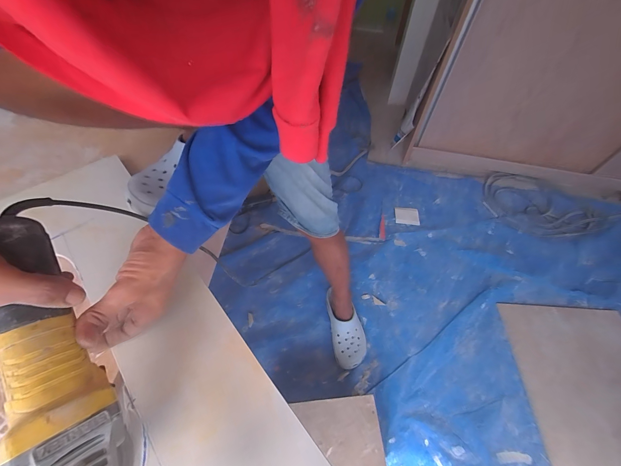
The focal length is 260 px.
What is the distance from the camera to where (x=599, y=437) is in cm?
88.4

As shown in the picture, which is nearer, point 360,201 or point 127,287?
point 127,287

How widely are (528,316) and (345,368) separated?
75.7 cm

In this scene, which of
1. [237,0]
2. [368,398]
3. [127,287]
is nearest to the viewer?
[237,0]

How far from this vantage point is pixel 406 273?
3.603ft

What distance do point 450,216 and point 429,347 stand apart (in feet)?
2.133

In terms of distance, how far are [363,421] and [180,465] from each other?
510 mm

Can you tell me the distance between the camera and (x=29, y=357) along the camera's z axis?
207mm

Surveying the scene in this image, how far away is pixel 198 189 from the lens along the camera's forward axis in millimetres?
291

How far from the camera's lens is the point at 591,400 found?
35.33 inches

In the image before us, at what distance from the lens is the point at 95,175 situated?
1.682ft

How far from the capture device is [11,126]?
0.613 metres

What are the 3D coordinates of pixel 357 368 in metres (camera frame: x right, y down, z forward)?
(0.159, 0.459, 0.887)

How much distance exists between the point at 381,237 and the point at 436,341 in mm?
464

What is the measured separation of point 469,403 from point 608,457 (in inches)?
19.93

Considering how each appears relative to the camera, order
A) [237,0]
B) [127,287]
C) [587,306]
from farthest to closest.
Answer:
[587,306] → [127,287] → [237,0]

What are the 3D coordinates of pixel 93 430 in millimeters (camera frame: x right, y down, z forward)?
(-171, 156, 206)

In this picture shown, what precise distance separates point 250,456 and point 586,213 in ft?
6.295

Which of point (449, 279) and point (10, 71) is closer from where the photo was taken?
point (10, 71)

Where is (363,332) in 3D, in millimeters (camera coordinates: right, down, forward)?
(189, 357, 935)

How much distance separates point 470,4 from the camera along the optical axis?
92.2 cm

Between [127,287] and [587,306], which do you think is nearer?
[127,287]

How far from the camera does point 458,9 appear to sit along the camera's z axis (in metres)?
0.977
